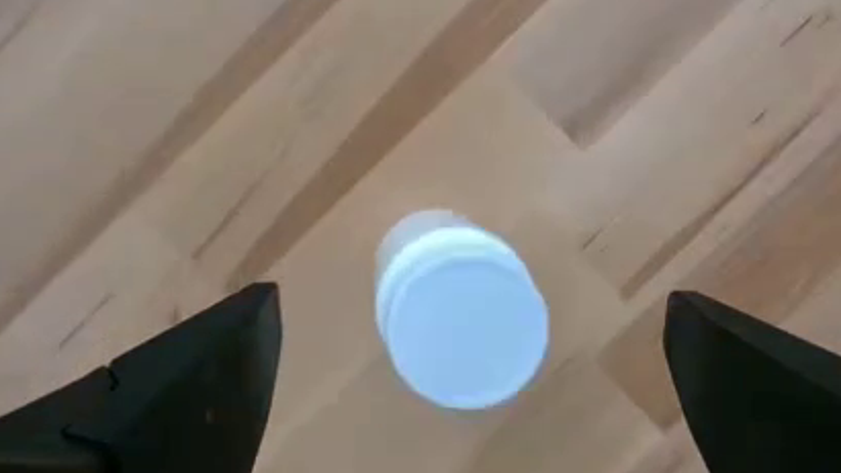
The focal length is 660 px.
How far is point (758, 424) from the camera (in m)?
0.083
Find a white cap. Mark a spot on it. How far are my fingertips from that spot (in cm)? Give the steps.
Where the fingertips would meet: pixel (485, 324), depth ≈ 11.0 cm
White cap: pixel (463, 320), depth ≈ 14.4 cm
Forward = object depth - fingertip depth = 14.4 - 11.0 = 3.4 cm
Right of the fingertips ≈ -0.2 cm
Down from the fingertips ≈ 0.5 cm
Total distance = √(forward² + right² + down²) = √(3.4² + (-0.2)² + 0.5²) = 3.4 cm
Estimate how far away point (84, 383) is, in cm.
7.1
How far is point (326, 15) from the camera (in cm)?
20.6
